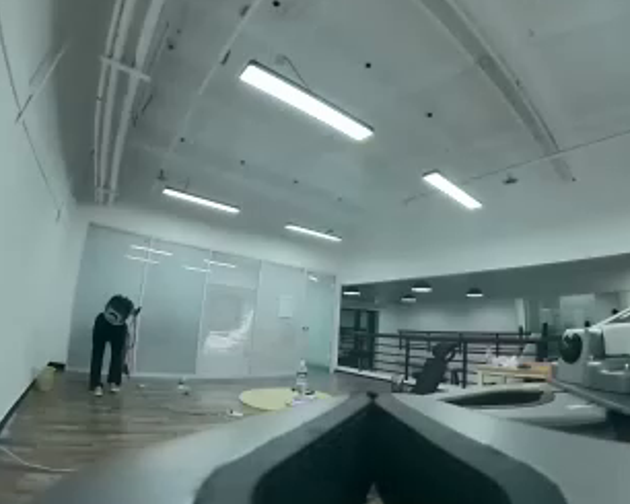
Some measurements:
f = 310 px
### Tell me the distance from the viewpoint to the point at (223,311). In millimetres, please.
Roughly 5423 millimetres.

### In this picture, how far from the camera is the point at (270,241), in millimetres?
Roughly 6034 millimetres.

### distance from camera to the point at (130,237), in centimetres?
Roughly 486.3 centimetres.

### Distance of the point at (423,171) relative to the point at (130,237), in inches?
Roughly 187.2 inches.

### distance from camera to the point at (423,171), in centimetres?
Roughly 434.7 centimetres.

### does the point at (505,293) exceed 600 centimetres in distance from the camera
No.

